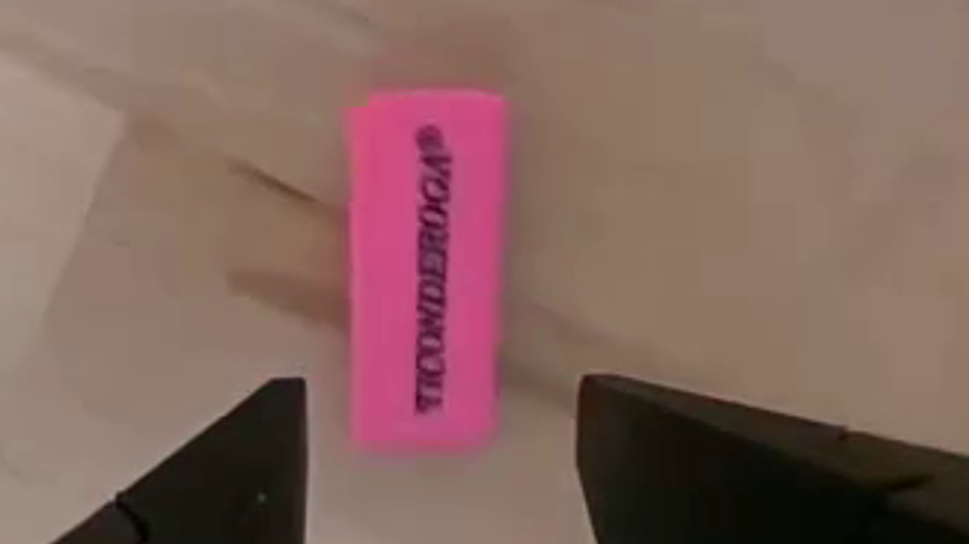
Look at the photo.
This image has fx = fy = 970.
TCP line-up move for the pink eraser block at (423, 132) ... 0.003 m to the left and 0.026 m up
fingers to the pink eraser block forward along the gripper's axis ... 0.029 m
